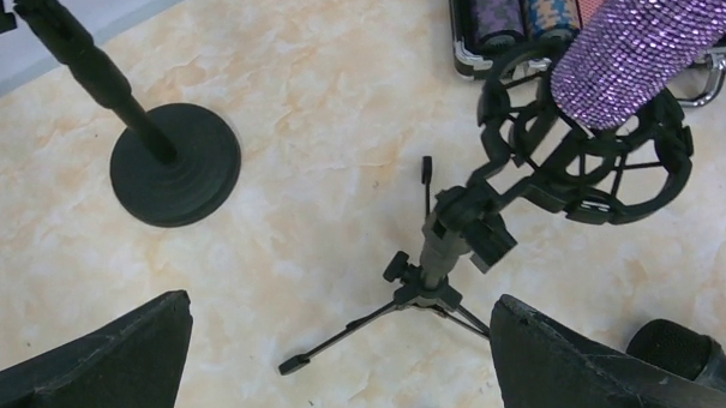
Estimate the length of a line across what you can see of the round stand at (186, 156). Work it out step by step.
Actual size ≈ 10.7 cm
Endpoints: (124, 205), (227, 125)
Size in the image = sqrt((227 - 124)^2 + (205 - 125)^2) = 130 px
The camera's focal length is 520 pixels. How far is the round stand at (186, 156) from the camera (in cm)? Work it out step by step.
Depth = focal length * actual size / size in the image = 520 * 10.7 / 130 = 42.8 cm
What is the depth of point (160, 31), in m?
0.487
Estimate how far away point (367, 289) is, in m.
0.394
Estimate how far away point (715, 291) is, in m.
0.370
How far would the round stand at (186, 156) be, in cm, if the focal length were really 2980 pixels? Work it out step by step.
Depth = focal length * actual size / size in the image = 2980 * 10.7 / 130 = 245.3 cm
